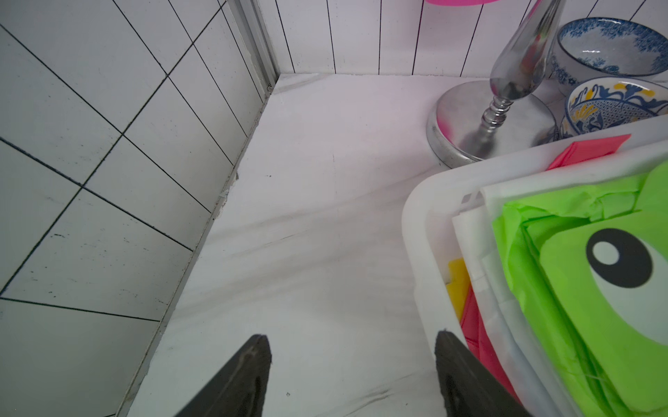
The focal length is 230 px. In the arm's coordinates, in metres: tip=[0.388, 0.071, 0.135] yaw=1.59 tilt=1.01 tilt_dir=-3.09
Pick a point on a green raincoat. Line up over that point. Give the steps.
Green raincoat: pixel (596, 288)
Going straight down, the gripper lands at: (350, 349)
Error right in the picture: about 0.109 m
Error up in the picture: about 0.018 m
Picture right, in the arm's axes = (cos(yaw), sin(yaw)) = (cos(1.59), sin(1.59)) = (-0.019, 1.000)
Picture up, in the arm's axes = (-sin(yaw), cos(yaw)) = (-1.000, -0.019)
Move = error right * picture right + error up * picture up = 0.109 * (-0.019, 1.000) + 0.018 * (-1.000, -0.019) = (-0.020, 0.109) m
New position = tip + move = (0.388, 0.071) + (-0.020, 0.109) = (0.368, 0.180) m
Length of the move = sqrt((-0.020)^2 + 0.109^2) = 0.111 m
Already lined up (within 0.02 m)? 0.111 >= 0.02, so no
